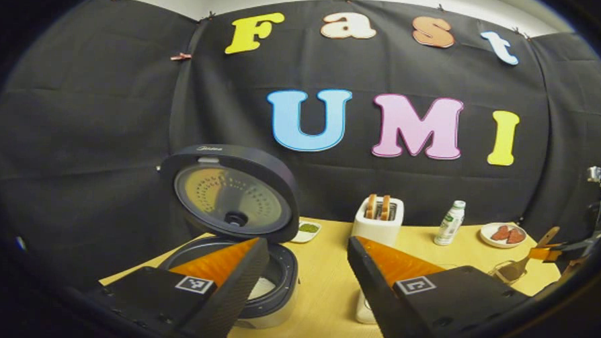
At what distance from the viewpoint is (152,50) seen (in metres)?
0.782

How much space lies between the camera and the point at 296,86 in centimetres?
86.2

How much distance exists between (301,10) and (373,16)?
0.350m

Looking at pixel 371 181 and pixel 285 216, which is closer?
pixel 285 216

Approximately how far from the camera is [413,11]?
60.1 centimetres

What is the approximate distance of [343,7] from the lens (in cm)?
70.2

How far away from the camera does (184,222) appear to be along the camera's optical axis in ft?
3.968

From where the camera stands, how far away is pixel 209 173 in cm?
32.3

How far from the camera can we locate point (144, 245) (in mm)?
910

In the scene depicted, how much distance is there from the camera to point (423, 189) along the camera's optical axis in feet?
2.624

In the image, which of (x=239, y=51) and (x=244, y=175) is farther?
(x=239, y=51)

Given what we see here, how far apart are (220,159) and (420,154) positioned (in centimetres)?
77.8

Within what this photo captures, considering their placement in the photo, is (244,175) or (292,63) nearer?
(244,175)

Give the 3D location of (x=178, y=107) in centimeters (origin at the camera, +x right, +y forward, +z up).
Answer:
(-70.0, 103.1, 38.1)

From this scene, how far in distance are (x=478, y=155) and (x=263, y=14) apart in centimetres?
129.1

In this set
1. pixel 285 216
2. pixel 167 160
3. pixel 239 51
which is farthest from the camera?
pixel 239 51

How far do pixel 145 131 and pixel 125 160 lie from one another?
211 mm

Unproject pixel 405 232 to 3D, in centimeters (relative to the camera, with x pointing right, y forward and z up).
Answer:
(38.6, 70.2, -27.8)

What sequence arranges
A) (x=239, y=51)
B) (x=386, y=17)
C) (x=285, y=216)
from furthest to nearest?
(x=239, y=51), (x=386, y=17), (x=285, y=216)

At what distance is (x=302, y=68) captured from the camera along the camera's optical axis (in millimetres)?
836

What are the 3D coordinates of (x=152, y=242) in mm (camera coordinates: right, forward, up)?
(-870, 967, -508)

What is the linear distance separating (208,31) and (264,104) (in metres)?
0.705

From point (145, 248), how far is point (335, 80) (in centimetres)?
141.4
